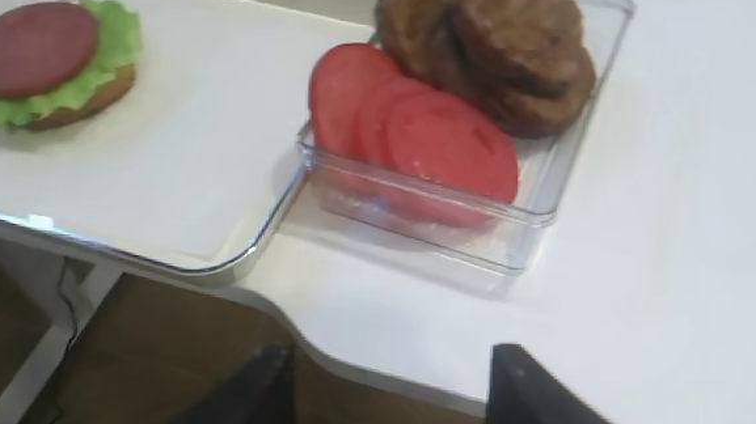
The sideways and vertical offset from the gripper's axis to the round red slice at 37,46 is 22 centimetres to the left and 4 centimetres up.
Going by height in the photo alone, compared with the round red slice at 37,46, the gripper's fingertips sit lower.
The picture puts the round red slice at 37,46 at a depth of 39 centimetres.
